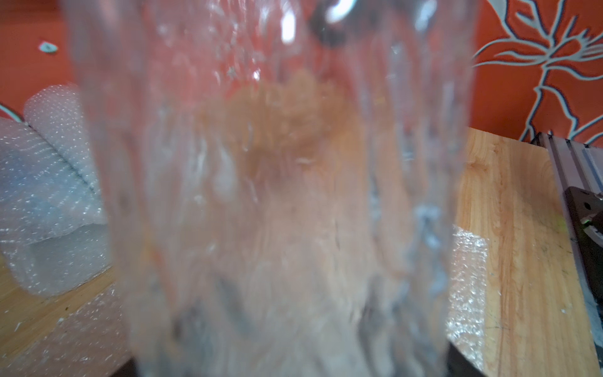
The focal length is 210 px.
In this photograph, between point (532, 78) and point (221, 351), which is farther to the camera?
point (532, 78)

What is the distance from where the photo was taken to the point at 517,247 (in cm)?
25.2

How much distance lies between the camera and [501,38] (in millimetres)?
438

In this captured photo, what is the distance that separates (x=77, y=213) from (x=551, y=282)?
47.8 centimetres

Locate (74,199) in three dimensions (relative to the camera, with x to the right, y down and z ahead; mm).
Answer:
(-224, 16, 204)

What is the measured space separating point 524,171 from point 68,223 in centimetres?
61.6

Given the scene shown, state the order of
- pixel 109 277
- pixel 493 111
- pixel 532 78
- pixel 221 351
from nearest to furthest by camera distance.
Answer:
pixel 221 351
pixel 109 277
pixel 532 78
pixel 493 111

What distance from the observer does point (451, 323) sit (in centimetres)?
19.1

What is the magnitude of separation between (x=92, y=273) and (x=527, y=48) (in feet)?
2.533

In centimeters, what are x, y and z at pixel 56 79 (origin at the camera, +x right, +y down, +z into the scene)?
(-41.5, -16.1, 35.0)

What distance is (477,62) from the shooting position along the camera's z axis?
479mm

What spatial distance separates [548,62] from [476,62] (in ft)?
0.380

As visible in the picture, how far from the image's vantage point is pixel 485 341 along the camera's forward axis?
182 millimetres

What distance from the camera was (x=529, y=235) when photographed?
264 millimetres

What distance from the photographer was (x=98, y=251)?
0.210 m

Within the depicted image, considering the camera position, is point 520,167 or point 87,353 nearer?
point 87,353

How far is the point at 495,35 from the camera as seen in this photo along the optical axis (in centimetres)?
44.1

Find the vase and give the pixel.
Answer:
(277, 195)
